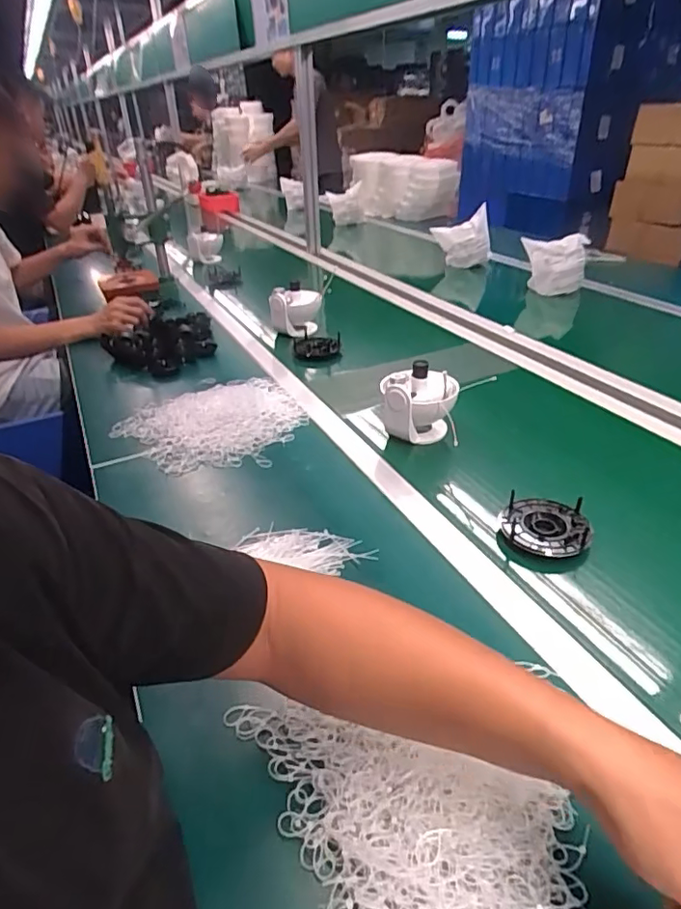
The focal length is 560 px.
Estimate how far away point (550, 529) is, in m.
0.647
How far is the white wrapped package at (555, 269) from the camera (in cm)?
146.4
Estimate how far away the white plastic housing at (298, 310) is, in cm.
127.8
